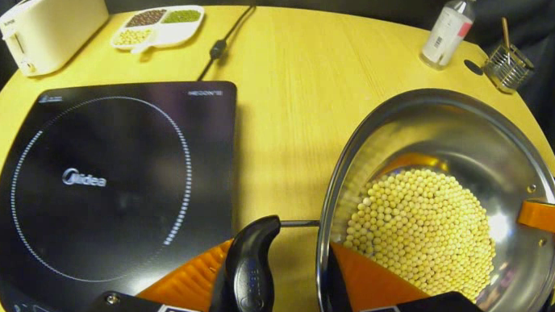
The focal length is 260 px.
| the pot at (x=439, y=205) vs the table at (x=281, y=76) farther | the table |
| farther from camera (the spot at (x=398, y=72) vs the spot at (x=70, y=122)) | the spot at (x=398, y=72) |
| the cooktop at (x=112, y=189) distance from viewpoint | 17.3cm |
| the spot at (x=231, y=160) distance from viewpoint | 20.4cm |
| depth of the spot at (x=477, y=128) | 16.8cm |
